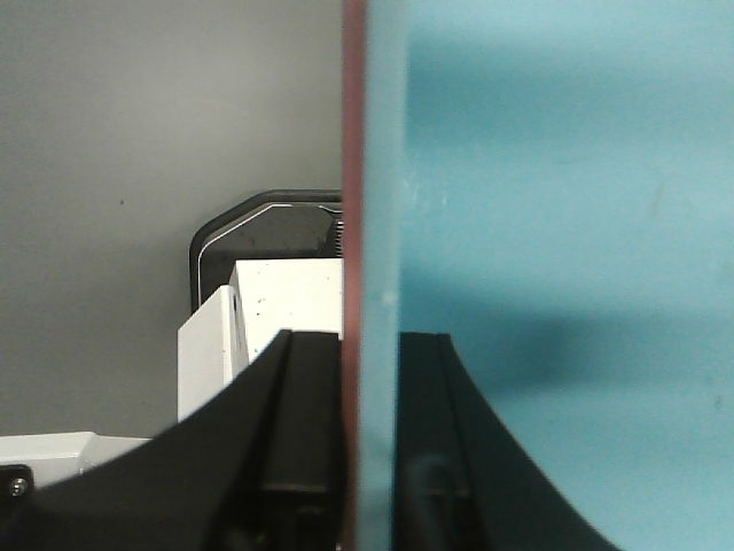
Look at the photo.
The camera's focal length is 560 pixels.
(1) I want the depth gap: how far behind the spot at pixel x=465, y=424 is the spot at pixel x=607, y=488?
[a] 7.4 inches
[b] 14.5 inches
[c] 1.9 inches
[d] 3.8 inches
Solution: d
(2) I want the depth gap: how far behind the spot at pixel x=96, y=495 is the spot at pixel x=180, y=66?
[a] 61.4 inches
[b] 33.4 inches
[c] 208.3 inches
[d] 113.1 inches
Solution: b
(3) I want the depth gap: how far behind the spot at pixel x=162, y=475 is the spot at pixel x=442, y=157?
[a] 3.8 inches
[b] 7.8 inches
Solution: a
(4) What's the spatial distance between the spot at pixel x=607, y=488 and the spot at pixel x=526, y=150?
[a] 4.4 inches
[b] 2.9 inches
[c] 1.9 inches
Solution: a
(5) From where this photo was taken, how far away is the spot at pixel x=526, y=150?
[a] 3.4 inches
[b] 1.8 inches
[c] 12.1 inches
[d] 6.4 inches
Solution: d
